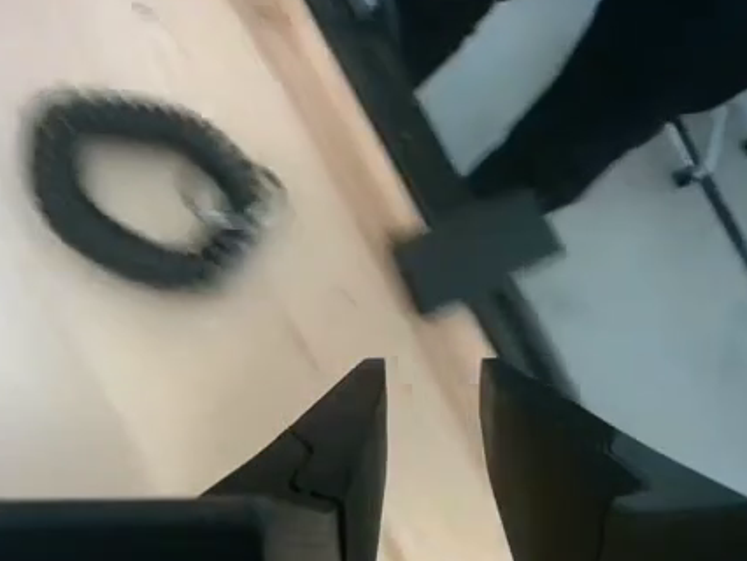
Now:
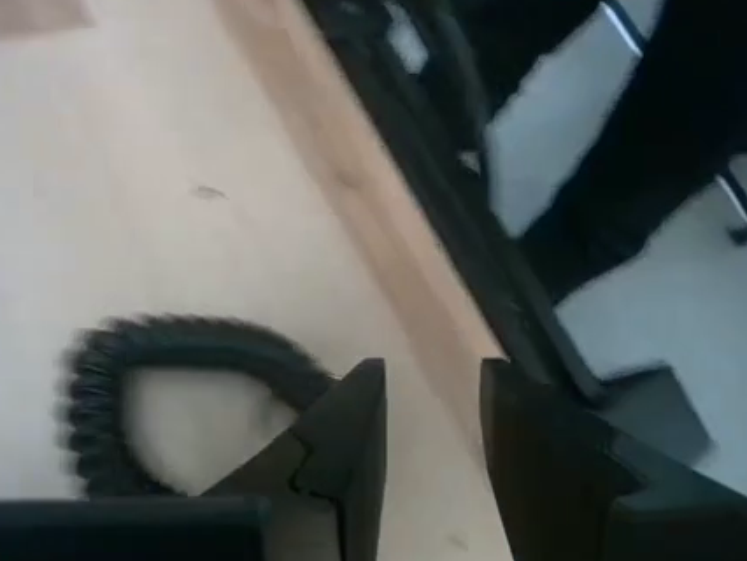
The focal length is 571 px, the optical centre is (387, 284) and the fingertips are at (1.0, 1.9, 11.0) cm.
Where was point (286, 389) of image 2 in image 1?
[212, 165]
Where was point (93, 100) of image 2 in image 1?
out of view
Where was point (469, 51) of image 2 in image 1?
out of view
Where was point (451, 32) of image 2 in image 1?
out of view
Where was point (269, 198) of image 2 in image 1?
[194, 19]
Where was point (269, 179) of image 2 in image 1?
[194, 4]
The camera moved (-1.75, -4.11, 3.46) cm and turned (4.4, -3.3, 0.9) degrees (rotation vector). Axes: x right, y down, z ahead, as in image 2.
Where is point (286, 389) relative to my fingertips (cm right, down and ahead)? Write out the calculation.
Same point in image 1: (212, 165)
Lens distortion: small
Corrected for the turn = (212, 165) rotated by (-4.4, 3.3, -0.9) degrees = (248, 214)
Parallax in y = 214 - 389 = -175 px
Pixels from centre = 214 - 284 = -70 px
Depth = (focal length * move down - pixels from centre * move ahead) / parallax = (571 * (-4.11) - (-70) * 3.46) / (-175) = (-2346.81 - (-242.2)) / (-175) = -2104.61 / (-175) = 12.0 cm
Right of the camera = (x - centre x) * depth / focal length = (286 - 387) * 12.0 / 571 = -2.1 cm
Down from the camera = (y - centre y) * depth / focal length = (389 - 284) * 12.0 / 571 = 2.2 cm
From the fingertips = (right, down, depth) - fingertips = (-2.1, 2.2, 12.0) - (1.0, 1.9, 11.0) = (-3.1, 0.3, 1.0) cm
If I closed now, would that point be between the fingertips? maybe
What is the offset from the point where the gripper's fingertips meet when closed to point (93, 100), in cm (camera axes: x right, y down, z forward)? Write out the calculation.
Same point in image 1: out of view, so can't triangulate
Depth ~ 12.7 cm
Right of the camera = (x - centre x) * depth / focal length = (93 - 387) * 12.7 / 571 = -6.5 cm
Down from the camera = (y - centre y) * depth / focal length = (100 - 284) * 12.7 / 571 = -4.1 cm
From the fingertips = (right, down, depth) - fingertips = (-6.5, -4.1, 12.7) - (1.0, 1.9, 11.0) = (-7.5, -6.0, 1.7) cm
If I closed now, would that point be between the fingertips? no
